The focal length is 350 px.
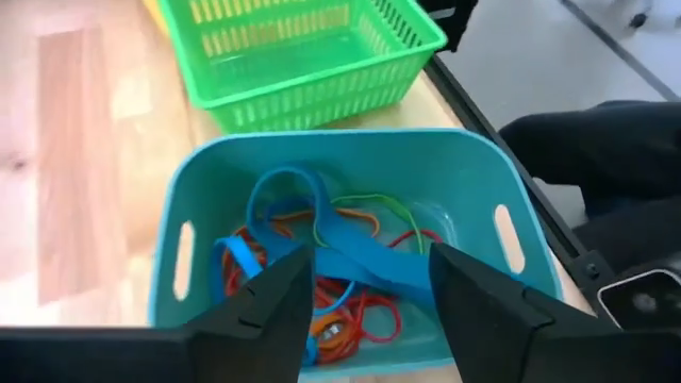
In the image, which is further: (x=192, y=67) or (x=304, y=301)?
(x=192, y=67)

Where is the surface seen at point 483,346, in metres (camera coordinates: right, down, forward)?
(0.031, 0.033, 0.075)

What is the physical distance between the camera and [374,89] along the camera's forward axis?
22.2cm

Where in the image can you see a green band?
[396,207]

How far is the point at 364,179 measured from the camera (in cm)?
19.0

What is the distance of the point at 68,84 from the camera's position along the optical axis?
0.794 feet

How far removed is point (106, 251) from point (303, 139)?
0.127m

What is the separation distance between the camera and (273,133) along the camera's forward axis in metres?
0.156

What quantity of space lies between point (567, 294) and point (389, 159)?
126 mm

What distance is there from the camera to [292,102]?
19.6 cm

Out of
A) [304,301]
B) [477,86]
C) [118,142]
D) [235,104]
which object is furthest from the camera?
[477,86]

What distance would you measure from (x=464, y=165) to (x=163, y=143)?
18.6cm

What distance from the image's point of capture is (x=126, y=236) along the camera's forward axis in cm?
19.1

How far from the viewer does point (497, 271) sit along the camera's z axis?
0.084m

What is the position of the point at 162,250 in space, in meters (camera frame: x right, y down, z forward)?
(-0.068, 0.021, 0.128)

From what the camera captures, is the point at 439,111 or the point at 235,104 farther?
the point at 439,111

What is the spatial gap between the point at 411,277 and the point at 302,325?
91 mm

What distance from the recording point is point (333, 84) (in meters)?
0.197
